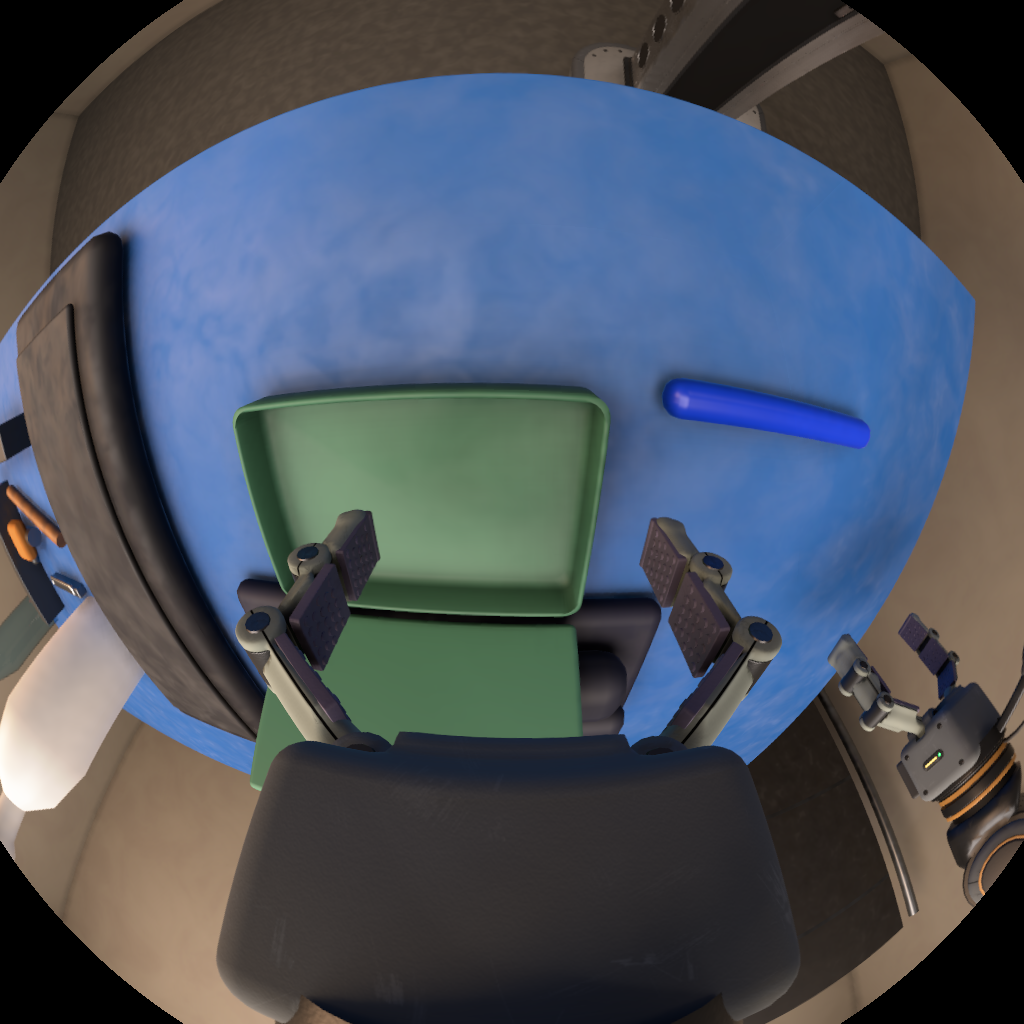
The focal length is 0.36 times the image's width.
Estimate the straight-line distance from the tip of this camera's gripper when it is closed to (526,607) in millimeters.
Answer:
74

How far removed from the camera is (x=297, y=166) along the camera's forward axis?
0.333 feet

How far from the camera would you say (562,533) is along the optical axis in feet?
0.655

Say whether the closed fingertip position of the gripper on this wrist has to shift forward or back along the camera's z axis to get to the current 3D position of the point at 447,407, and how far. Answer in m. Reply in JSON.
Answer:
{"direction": "forward", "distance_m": 0.027}

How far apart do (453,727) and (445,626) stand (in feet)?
0.188

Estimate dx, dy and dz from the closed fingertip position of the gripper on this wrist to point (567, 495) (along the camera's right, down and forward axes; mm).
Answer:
(29, -18, 49)

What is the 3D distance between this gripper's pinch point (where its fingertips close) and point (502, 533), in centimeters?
6.0

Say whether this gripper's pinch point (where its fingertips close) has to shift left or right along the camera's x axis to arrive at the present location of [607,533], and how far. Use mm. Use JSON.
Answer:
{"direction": "right", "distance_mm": 55}

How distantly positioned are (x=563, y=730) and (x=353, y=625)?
5.09 inches

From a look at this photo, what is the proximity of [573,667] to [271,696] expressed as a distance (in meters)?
0.171

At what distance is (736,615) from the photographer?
8.8cm

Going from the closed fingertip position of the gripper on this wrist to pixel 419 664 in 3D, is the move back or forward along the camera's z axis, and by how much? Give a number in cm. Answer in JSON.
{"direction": "forward", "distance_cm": 4.0}

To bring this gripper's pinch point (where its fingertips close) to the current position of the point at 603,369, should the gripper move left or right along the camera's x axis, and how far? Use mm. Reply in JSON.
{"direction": "right", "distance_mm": 43}

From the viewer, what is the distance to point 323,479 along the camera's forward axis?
0.183 meters

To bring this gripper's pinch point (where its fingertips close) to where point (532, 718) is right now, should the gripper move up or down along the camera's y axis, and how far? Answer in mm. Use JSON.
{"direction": "down", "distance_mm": 93}

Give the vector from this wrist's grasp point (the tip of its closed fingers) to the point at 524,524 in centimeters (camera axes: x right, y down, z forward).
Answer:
(0.7, -0.3, 5.7)

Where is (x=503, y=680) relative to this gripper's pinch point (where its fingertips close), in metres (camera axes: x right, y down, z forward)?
(-0.004, 0.077, 0.037)

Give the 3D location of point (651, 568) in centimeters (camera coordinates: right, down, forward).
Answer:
(5.3, 2.2, 13.2)

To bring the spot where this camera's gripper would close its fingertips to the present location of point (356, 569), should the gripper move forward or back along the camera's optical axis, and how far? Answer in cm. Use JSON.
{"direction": "back", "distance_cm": 2.0}

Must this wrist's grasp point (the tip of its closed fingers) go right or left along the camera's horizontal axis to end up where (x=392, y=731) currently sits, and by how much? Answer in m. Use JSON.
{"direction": "left", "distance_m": 0.060}
